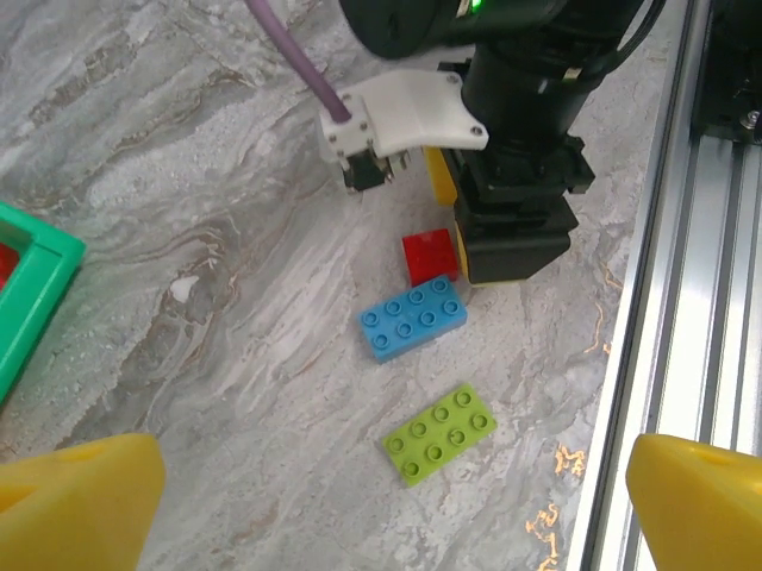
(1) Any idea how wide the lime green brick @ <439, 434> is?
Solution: 32 mm
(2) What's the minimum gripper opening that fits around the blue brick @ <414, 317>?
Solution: 34 mm
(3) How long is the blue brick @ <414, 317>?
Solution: 65 mm
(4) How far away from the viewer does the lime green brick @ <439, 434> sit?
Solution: 276 mm
